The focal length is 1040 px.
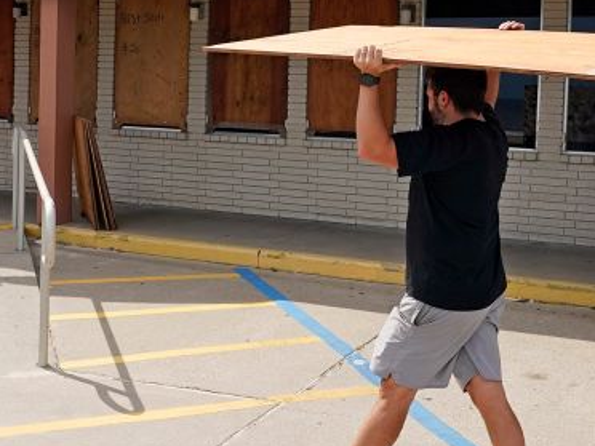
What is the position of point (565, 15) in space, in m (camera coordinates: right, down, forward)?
(2.55, -1.98, 9.67)

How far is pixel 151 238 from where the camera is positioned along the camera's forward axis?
31.8 feet

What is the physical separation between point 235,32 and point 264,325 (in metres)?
4.81

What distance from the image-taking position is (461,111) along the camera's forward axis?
382 centimetres

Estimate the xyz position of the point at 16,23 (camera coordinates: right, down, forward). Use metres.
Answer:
(-3.38, -2.42, 12.54)

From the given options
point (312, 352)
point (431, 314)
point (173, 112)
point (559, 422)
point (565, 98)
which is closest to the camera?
point (431, 314)

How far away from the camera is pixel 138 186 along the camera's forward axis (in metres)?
11.9

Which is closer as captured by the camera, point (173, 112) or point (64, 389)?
point (64, 389)

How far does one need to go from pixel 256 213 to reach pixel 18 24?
393 cm

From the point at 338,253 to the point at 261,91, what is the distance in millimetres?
2638

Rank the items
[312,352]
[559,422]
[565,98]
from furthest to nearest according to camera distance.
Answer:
[565,98] > [312,352] > [559,422]

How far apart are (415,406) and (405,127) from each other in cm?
494

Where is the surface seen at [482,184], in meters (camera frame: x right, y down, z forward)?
(0.68, -0.14, 3.79)

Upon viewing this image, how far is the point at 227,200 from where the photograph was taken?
37.3 ft

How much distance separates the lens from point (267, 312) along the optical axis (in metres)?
7.64

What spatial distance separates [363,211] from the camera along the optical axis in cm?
1072

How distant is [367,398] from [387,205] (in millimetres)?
5010

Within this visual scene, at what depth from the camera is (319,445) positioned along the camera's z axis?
5.05 metres

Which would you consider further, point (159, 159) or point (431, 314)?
point (159, 159)

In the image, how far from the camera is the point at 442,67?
12.7 ft

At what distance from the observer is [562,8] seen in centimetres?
967

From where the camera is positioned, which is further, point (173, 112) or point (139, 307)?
point (173, 112)

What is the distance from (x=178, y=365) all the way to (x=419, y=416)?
1615 mm
